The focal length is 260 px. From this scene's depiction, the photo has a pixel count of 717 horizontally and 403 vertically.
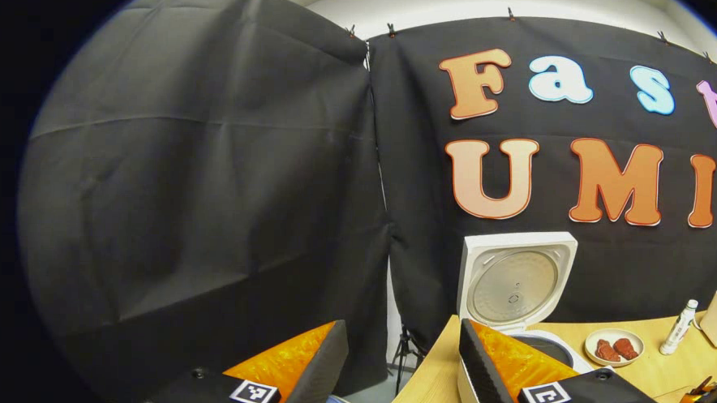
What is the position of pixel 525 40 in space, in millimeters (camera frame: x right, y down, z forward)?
(601, -754, 672)

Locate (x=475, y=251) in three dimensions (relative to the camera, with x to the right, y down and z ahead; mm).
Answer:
(185, 90, 374)

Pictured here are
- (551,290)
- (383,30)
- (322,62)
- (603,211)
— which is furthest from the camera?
(383,30)

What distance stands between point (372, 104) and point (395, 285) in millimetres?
887

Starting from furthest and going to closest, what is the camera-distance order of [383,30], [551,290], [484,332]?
[383,30]
[551,290]
[484,332]

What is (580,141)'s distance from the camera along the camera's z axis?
1.919 ft

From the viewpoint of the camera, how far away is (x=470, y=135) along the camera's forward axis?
2.700 feet

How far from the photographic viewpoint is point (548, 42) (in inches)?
24.23

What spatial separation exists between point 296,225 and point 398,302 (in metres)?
0.65

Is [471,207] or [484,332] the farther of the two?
[471,207]

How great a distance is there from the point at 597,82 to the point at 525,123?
372 mm

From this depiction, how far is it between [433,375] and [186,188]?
0.74m

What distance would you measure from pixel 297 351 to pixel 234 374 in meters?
0.04

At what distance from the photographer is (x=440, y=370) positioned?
1.592 ft

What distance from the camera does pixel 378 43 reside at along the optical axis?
1.04 m

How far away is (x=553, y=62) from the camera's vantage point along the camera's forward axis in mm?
618

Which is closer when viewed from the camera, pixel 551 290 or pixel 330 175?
pixel 551 290

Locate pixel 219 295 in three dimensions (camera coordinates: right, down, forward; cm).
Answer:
(-32.3, 22.6, 48.8)

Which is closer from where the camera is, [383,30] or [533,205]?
[533,205]

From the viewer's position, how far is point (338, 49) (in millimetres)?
924

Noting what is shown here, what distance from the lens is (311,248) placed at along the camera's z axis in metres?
0.72

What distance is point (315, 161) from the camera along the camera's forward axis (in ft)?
2.50

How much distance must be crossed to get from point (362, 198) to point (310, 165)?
0.27 m
